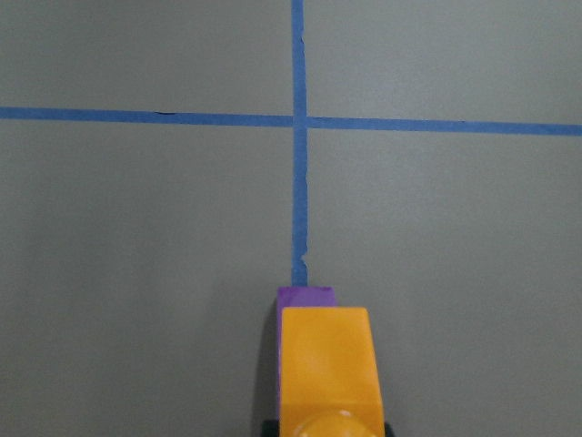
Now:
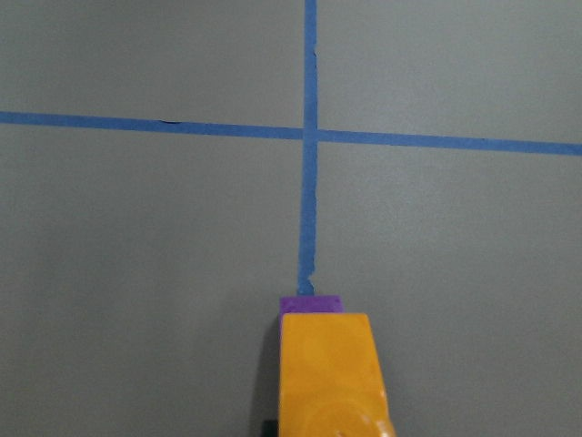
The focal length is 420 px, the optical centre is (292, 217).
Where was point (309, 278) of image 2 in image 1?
[302, 257]
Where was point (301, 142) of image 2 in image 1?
[291, 129]
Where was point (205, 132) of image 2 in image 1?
[200, 122]
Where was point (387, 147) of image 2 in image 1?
[373, 131]
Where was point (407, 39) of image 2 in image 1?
[391, 24]
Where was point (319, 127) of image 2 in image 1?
[308, 114]
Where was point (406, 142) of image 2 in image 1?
[391, 126]
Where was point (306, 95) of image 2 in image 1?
[295, 82]
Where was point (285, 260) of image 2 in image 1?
[279, 243]
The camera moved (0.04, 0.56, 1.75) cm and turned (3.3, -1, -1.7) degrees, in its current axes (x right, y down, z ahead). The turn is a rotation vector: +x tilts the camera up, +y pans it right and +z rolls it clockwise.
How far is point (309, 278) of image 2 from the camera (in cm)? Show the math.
Match in image 1: (302, 257)
Lens distortion: small
Corrected for the turn = (302, 257) rotated by (-3.3, 1, 1.7) degrees = (308, 282)
Parallax in y = 282 − 278 = 4 px, too small to triangulate
Depth by eye ≈ 23.9 cm
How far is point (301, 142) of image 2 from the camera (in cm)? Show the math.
Match in image 1: (291, 129)
Lens distortion: small
Corrected for the turn = (291, 129) rotated by (-3.3, 1, 1.7) degrees = (301, 154)
Parallax in y = 154 − 142 = 12 px
Pixels from centre = 154 − 217 = -63 px
Depth = (focal length × move down − pixels from centre × move ahead) ÷ parallax = (420 × 0.56 − (-63) × 1.75) ÷ 12 = (235.2 − (-110.25)) ÷ 12 = 345.45 ÷ 12 = 28.8 cm
